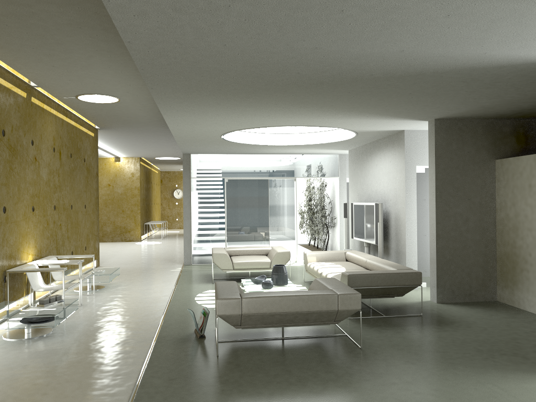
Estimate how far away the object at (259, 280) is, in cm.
739.5
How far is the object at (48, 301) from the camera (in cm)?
566.1
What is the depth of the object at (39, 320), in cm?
530.6
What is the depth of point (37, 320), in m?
5.293
